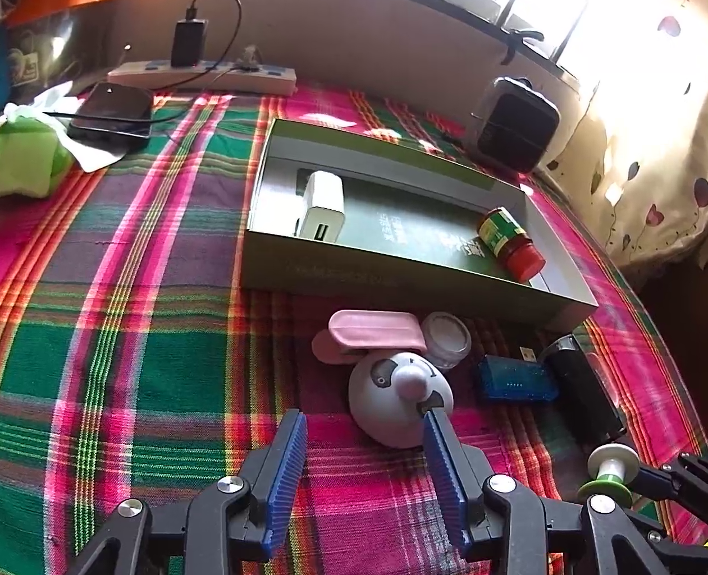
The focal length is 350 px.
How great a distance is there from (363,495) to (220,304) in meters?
0.105

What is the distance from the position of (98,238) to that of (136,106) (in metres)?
0.188

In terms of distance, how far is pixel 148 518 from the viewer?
5.7 centimetres

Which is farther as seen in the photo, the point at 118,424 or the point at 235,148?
the point at 235,148

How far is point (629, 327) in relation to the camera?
28.8 cm

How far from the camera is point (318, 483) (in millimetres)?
113

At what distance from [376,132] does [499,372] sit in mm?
316

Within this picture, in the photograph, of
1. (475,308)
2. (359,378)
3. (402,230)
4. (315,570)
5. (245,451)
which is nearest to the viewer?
(315,570)

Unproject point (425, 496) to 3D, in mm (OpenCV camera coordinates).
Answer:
(29, 84, 120)

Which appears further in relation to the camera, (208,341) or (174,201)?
(174,201)

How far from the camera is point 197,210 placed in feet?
0.638

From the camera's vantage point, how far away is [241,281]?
0.161 m

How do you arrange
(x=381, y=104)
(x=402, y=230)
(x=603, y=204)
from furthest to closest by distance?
(x=603, y=204)
(x=381, y=104)
(x=402, y=230)

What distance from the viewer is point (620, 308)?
31.0cm

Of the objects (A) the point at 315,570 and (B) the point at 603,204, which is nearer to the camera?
(A) the point at 315,570

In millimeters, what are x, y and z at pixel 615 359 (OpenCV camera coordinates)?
(230, 56, 236)

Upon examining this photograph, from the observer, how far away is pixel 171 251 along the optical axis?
0.167 metres

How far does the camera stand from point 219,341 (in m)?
0.141

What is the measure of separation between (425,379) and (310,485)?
61 mm

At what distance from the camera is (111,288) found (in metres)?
0.140

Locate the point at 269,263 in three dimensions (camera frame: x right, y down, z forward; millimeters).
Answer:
(-38, -11, 154)

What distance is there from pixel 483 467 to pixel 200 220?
189 millimetres

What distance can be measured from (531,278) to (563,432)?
137 millimetres
